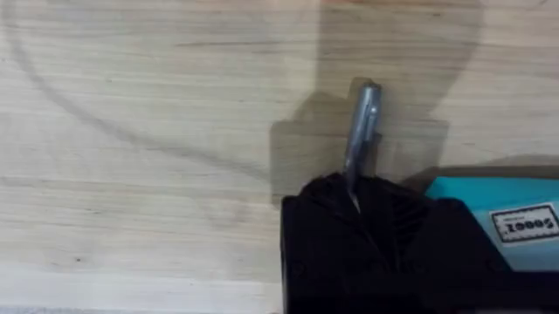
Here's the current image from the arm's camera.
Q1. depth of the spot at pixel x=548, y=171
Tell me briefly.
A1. Roughly 20.5cm from the viewpoint.

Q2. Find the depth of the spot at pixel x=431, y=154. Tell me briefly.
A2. Somewhere near 19.7cm.

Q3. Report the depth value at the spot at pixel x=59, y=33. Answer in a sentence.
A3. Its depth is about 15.8cm.

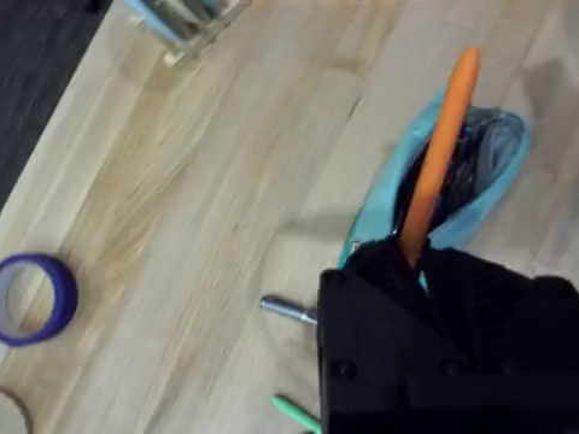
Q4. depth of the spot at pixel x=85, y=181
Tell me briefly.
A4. Roughly 50.8cm from the viewpoint.

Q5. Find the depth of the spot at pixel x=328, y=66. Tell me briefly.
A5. Somewhere near 47.0cm.

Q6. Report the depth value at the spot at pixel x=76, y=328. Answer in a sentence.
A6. Its depth is about 49.0cm.

